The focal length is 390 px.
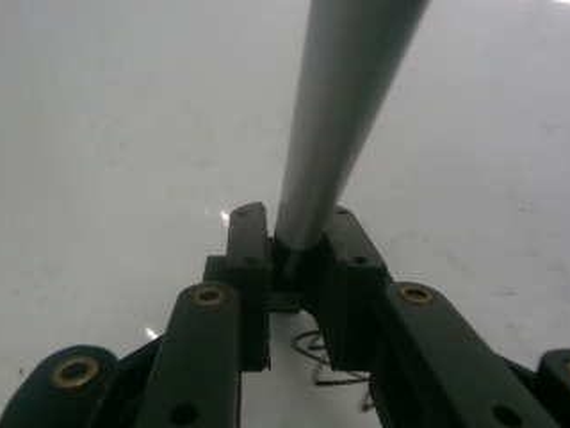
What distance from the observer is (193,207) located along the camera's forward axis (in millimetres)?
139

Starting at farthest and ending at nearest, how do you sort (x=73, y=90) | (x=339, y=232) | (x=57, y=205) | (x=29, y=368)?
(x=73, y=90)
(x=57, y=205)
(x=29, y=368)
(x=339, y=232)

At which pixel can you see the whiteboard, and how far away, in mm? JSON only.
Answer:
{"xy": [57, 179], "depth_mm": 162}

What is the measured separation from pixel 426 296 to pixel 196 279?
0.08 m

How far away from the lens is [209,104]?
157mm

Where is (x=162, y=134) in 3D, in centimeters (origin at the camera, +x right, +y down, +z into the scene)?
(-5.1, -3.3, 15.7)

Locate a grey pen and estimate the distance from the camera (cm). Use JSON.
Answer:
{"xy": [341, 116], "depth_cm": 5.4}

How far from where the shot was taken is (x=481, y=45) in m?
0.14

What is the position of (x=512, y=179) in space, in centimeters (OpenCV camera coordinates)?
(6.5, -1.0, 11.6)

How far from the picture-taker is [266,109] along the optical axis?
0.485ft

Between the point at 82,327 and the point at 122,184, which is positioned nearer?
the point at 82,327

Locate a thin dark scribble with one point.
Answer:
(321, 359)

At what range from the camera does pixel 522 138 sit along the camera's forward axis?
120 millimetres

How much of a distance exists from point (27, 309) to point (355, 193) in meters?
0.13

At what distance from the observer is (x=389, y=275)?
7.9 cm

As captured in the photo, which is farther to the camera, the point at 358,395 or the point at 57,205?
the point at 57,205

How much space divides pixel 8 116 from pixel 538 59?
0.23 m

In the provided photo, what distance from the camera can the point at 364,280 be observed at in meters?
0.07

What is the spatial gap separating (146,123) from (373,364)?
132mm

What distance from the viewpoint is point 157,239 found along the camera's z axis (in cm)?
13.8
